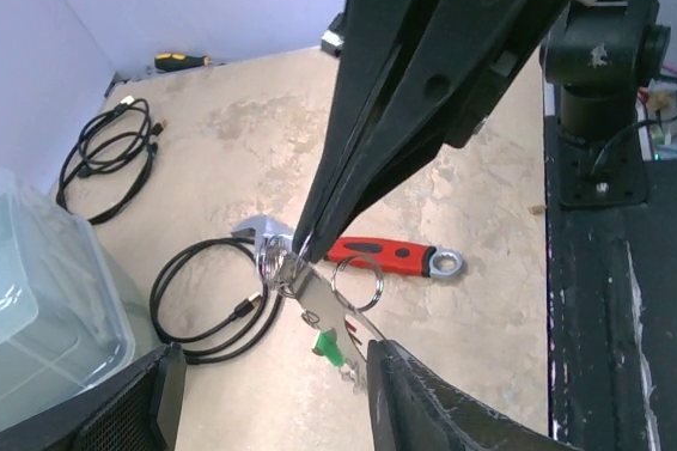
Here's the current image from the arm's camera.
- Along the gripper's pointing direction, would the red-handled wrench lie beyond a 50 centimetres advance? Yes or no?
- No.
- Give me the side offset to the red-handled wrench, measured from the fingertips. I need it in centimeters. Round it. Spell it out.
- Right by ten centimetres.
